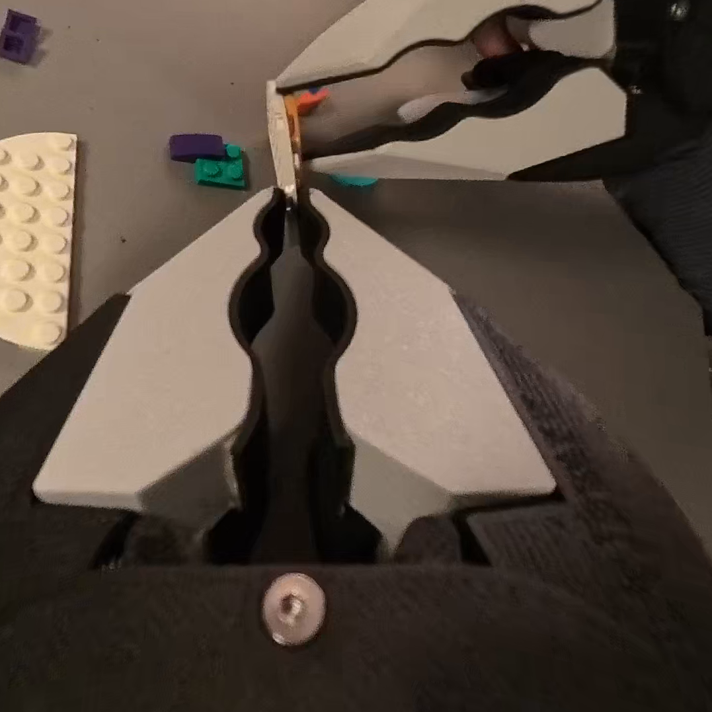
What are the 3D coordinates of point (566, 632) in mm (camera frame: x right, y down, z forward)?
(18, 24, 58)

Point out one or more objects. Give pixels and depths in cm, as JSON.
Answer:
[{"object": "cream half-round plate", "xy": [8, 237], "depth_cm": 12.3}]

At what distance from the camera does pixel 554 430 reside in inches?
3.11

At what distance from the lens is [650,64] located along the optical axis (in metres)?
0.157

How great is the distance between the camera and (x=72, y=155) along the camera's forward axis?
136mm

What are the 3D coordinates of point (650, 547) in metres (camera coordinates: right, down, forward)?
(0.032, 0.019, 0.069)

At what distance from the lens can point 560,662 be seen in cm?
5.6

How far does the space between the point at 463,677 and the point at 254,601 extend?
19mm

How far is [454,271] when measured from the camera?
219 millimetres

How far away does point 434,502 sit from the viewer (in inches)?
2.79

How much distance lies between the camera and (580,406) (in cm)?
8.2

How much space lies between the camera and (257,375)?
0.081 metres
